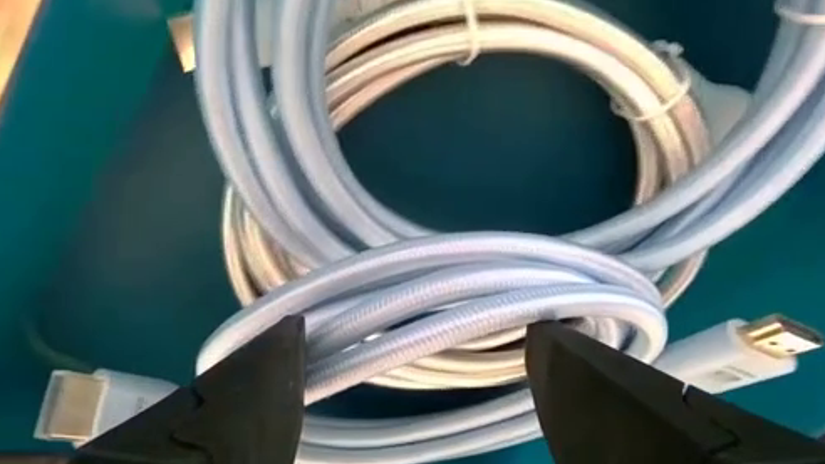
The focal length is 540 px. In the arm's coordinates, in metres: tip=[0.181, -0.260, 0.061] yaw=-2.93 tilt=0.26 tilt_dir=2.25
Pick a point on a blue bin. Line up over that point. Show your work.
Blue bin: pixel (79, 278)
Spot straight below the gripper: (415, 334)
Offset right in the picture ≈ -0.093 m
Offset up in the picture ≈ -0.026 m, after correcting for the viewing angle (in raw pixels, the point is above the landing spot)
Picture right, in the arm's axes = (cos(yaw), sin(yaw)) = (cos(-2.93), sin(-2.93)) = (-0.978, -0.210)
Picture up, in the arm's axes = (-sin(yaw), cos(yaw)) = (0.210, -0.978)
Move = offset right * picture right + offset up * picture up = -0.093 * (-0.978, -0.210) + (-0.026) * (0.210, -0.978) = (0.085, 0.045) m
New position = tip + move = (0.181, -0.260) + (0.085, 0.045) = (0.266, -0.215) m
Distance to move = sqrt(0.085^2 + 0.045^2) = 0.096 m
Lined up already (within 0.02 m)? 0.096 >= 0.02, so no
